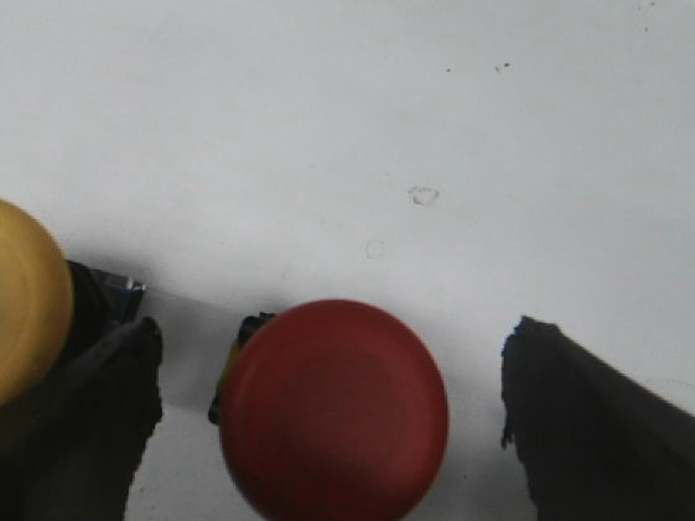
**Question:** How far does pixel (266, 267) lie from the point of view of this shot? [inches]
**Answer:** 7.1 in.

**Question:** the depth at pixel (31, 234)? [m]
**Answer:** 0.101 m.

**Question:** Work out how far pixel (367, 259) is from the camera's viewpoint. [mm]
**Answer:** 186 mm.

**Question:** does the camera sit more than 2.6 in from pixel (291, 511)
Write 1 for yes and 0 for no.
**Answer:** 1

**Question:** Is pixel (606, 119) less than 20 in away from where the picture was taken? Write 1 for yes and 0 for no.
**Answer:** 1

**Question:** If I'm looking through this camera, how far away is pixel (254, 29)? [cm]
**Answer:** 19.2 cm.

